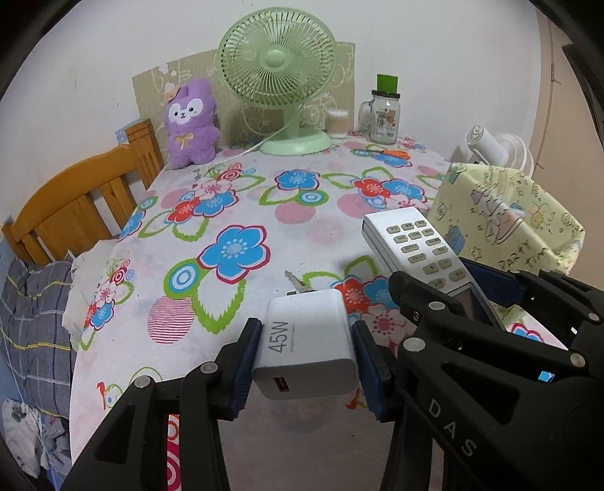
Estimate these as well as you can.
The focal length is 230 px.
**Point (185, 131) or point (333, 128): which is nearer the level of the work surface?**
Point (333, 128)

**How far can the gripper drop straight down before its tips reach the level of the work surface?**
54 millimeters

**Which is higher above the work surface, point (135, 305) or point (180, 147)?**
Point (180, 147)

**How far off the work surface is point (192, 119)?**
111 millimeters

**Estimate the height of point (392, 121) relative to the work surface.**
65 millimeters

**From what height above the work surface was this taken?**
174 millimeters

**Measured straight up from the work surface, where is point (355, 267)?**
0 millimeters

